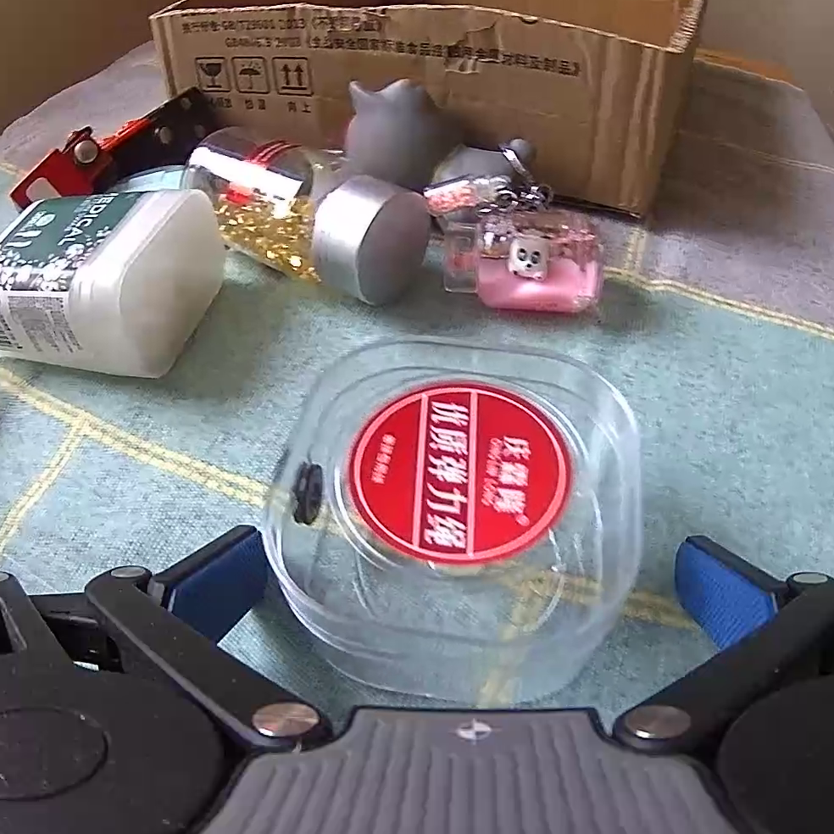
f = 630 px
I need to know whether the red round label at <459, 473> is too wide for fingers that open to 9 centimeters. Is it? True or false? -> false
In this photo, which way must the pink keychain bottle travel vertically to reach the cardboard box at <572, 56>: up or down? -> up
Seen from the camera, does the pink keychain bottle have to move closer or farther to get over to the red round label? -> closer
